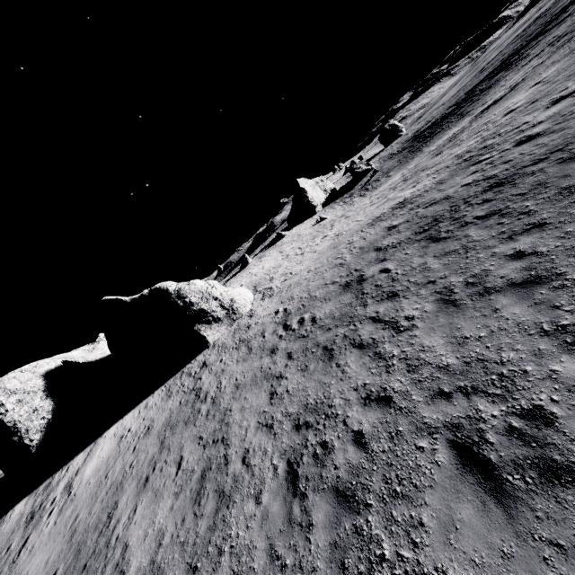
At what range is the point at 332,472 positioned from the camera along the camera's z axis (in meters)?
6.11

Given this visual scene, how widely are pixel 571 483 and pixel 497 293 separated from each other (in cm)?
406

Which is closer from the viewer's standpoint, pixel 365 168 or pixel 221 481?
pixel 221 481

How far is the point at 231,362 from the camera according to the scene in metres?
15.8

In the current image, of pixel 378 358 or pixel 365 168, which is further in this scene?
pixel 365 168

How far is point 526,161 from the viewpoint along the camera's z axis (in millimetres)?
10320

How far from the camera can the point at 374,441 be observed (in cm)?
596

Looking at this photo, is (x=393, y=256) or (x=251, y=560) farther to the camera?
(x=393, y=256)

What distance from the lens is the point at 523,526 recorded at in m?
3.54

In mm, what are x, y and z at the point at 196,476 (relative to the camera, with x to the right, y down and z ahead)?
(-3055, 6337, 9633)

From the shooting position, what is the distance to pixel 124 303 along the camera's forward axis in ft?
68.5

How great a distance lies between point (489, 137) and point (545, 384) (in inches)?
656

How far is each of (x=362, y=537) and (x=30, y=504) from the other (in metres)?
22.2

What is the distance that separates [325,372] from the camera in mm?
9156

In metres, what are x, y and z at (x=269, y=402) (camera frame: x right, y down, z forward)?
(-0.65, 4.04, 10.15)

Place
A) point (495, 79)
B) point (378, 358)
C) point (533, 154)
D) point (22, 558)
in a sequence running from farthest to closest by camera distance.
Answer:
point (495, 79), point (22, 558), point (533, 154), point (378, 358)

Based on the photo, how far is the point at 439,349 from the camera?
6.57m

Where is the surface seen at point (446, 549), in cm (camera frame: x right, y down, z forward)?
(215, 353, 388)

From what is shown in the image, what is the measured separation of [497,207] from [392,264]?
3.86m

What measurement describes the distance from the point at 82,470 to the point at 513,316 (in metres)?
22.1

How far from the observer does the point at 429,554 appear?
397 centimetres

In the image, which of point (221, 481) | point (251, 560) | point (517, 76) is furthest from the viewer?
point (517, 76)

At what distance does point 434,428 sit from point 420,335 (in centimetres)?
259
